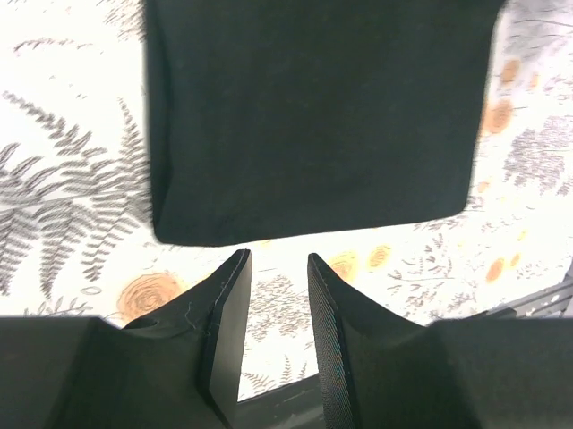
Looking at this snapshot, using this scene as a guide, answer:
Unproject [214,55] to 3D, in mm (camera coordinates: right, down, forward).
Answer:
(-32, -80, 172)

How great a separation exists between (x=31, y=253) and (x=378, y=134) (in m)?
0.215

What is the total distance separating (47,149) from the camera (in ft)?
0.521

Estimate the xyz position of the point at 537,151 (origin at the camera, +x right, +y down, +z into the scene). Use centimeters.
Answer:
(27.7, -7.1, 37.3)

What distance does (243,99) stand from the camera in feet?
0.611

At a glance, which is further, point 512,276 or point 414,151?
point 512,276

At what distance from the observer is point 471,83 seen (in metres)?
0.267

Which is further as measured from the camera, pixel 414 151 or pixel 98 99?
pixel 414 151

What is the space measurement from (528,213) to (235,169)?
389mm

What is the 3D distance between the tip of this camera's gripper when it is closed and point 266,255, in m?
0.095

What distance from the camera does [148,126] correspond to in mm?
176

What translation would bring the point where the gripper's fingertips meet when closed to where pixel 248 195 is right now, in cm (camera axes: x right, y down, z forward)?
(-1.7, -3.1, 6.0)

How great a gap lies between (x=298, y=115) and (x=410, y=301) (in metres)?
0.245

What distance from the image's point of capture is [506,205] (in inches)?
15.05

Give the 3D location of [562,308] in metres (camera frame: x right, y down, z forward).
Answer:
(0.502, 0.161, 0.614)

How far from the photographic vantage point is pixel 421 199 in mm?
293

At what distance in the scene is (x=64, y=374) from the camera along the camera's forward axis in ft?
0.100

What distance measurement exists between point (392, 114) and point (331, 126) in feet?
0.167

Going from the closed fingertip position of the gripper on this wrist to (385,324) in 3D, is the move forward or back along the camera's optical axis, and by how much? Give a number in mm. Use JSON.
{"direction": "back", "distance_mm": 75}

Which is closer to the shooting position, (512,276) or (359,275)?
(359,275)

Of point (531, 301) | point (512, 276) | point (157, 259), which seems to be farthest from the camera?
point (531, 301)

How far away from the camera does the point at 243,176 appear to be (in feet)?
0.668

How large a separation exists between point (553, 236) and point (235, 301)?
21.49 inches

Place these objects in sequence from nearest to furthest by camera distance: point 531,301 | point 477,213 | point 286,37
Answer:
1. point 286,37
2. point 477,213
3. point 531,301

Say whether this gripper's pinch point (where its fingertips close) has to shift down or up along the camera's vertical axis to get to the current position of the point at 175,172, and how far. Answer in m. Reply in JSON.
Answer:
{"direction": "up", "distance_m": 0.042}

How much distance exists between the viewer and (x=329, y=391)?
0.075 meters

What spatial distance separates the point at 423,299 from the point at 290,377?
6.47 inches
